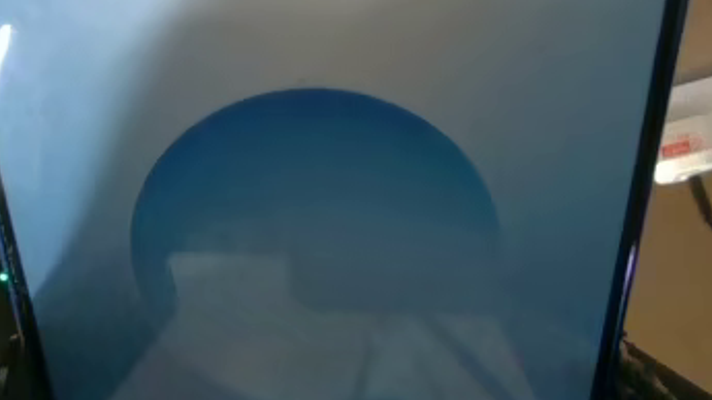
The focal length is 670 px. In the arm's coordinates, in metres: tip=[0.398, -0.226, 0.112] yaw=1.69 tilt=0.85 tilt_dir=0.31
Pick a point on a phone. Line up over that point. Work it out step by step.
Phone: pixel (314, 5)
Going straight down, the gripper lands at: (321, 378)
Offset right in the image: about 0.007 m
Offset up in the image: about 0.039 m
Image right, in the arm's axes = (cos(yaw), sin(yaw)) = (cos(1.69), sin(1.69)) = (-0.119, 0.993)
Image up, in the arm's axes = (-sin(yaw), cos(yaw)) = (-0.993, -0.119)
Move = offset right * image right + offset up * image up = 0.007 * (-0.119, 0.993) + 0.039 * (-0.993, -0.119) = (-0.040, 0.002) m
New position = tip + move = (0.398, -0.226) + (-0.040, 0.002) = (0.358, -0.224) m
Length of the move = sqrt((-0.040)^2 + 0.002^2) = 0.040 m
Lined up before moving (within 0.02 m)? 0.040 >= 0.02, so no
